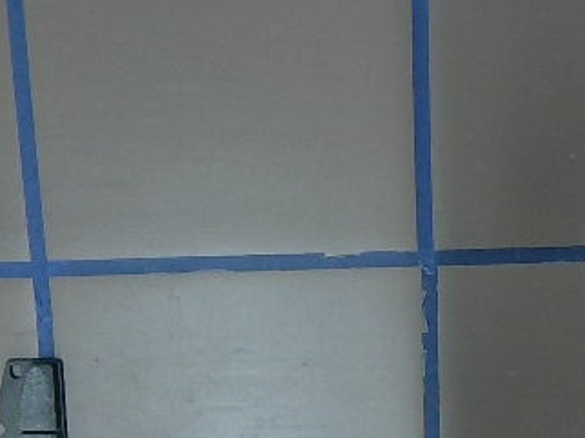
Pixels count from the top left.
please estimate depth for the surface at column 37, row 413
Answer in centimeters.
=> 53.6 centimeters
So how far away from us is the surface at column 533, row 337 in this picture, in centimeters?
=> 50.9 centimeters
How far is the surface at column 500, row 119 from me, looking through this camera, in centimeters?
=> 50.6 centimeters
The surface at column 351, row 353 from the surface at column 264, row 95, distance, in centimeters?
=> 16.6 centimeters
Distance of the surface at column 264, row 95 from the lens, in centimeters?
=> 52.2 centimeters
